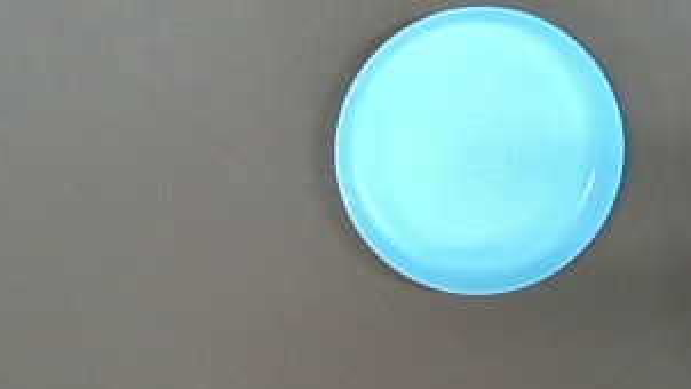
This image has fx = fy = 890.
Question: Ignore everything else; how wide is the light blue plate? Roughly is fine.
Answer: 19cm

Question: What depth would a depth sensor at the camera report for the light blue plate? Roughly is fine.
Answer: 59cm

